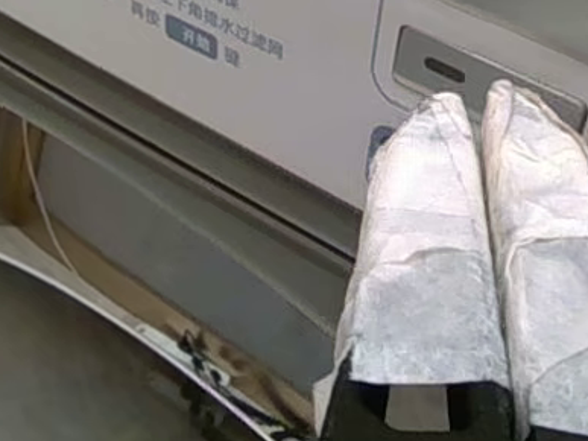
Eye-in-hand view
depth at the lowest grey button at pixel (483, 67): 5.2in
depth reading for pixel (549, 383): 3.2in
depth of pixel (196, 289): 9.5in
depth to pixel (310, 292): 7.5in
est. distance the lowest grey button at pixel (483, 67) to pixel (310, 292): 2.8in
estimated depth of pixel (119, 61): 7.1in
